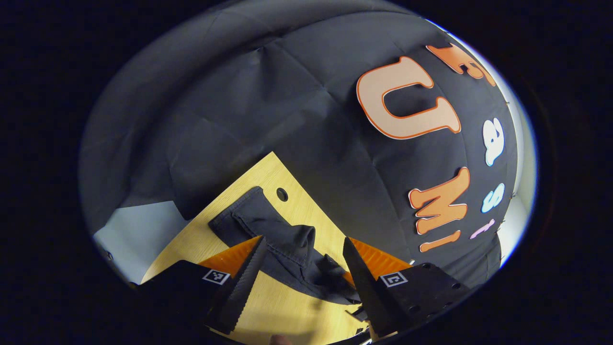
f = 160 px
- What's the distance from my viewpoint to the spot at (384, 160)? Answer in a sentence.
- Its depth is about 49.1cm.
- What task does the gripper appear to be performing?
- The gripper appears to be handling or folding a piece of dark fabric.
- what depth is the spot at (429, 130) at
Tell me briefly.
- Close to 34.4cm.
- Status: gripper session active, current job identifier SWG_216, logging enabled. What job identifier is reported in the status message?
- The reported job identifier is SWG_216.
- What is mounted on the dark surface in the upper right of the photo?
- Large decorative letters
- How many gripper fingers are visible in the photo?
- Two fingers
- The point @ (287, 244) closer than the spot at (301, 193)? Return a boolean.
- True
